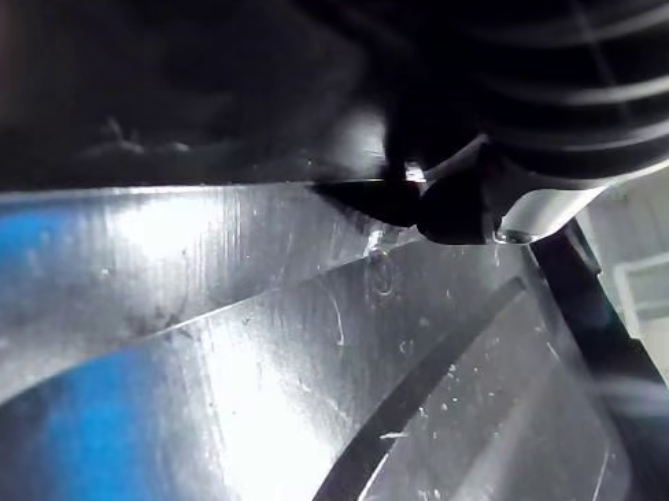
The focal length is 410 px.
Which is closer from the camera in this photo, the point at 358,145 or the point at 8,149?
the point at 8,149

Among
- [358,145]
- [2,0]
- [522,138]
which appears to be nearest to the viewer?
[2,0]

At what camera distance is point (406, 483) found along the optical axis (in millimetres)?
127

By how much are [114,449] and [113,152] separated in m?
0.064

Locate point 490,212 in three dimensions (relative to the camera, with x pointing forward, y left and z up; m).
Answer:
(0.127, -0.047, 0.011)

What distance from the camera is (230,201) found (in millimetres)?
117

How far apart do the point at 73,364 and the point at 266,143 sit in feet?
0.230

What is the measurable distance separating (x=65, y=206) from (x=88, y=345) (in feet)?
0.101

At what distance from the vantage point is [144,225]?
0.099 metres

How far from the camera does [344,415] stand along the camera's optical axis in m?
0.121

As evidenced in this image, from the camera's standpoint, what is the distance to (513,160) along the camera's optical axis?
10.2 cm

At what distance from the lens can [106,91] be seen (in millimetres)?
85

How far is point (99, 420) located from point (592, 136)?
0.354ft

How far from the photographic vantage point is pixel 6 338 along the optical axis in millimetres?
73

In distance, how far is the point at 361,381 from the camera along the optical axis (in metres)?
0.130

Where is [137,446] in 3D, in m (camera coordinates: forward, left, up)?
(0.081, 0.039, -0.039)

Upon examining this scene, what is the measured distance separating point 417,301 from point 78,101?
0.411ft

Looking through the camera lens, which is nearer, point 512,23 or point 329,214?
point 512,23

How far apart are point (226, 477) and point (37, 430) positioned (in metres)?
0.042

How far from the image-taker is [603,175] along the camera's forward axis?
0.085 meters

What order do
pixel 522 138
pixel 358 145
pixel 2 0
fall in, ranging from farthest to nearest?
pixel 358 145 → pixel 522 138 → pixel 2 0

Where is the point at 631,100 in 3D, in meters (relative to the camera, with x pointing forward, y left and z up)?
(0.070, -0.049, 0.025)
